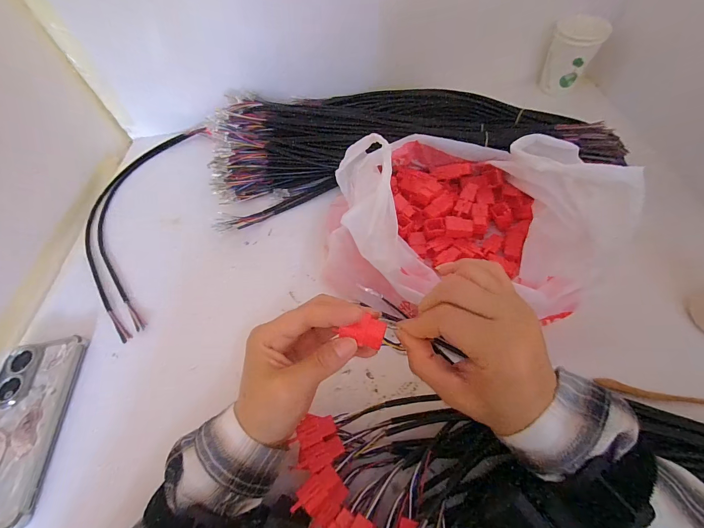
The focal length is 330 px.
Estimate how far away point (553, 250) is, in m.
0.275
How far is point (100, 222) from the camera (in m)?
0.430
